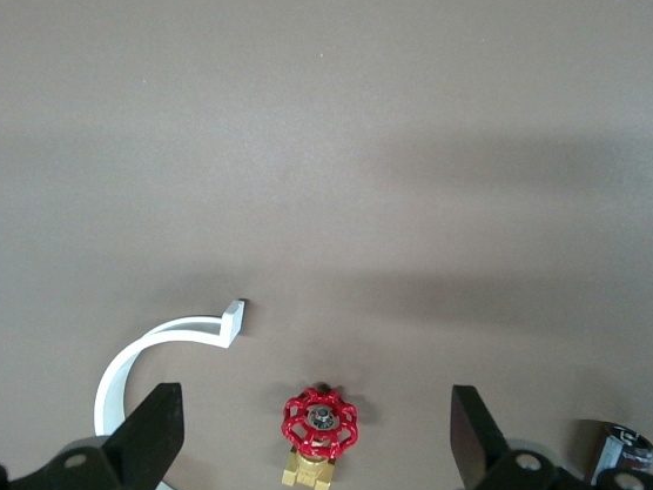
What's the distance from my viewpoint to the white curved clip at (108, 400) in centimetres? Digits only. 34.6
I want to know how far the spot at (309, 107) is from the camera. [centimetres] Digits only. 29.7
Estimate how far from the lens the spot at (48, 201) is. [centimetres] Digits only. 34.4
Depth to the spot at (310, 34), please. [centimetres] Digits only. 28.9
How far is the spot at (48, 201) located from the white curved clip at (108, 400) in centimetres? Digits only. 15.4
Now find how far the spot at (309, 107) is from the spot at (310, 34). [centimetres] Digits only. 4.5
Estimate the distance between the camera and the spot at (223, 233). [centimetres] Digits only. 32.4
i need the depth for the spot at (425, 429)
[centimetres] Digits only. 32.4
